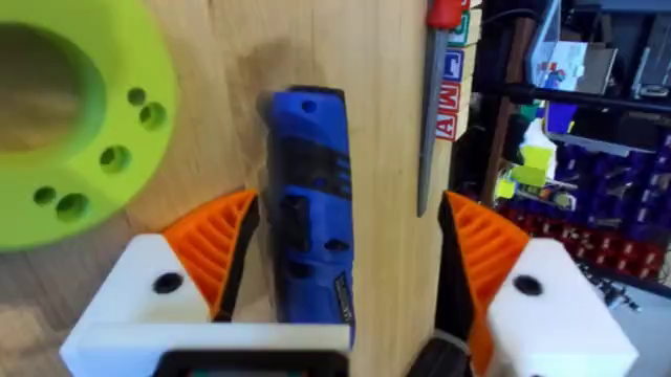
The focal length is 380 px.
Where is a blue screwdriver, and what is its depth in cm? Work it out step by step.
Location: (309, 211)
Opposite edges: (267, 216), (351, 213)
Apparent size = sqrt((351 - 267)^2 + (216 - 213)^2) = 84 px
Actual size: about 4.9 cm
Distance from the camera = focal length * actual size / apparent size = 380 * 4.9 / 84 = 22.2 cm
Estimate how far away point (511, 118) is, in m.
1.23
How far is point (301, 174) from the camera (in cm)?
19.9
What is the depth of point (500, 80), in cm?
119.7
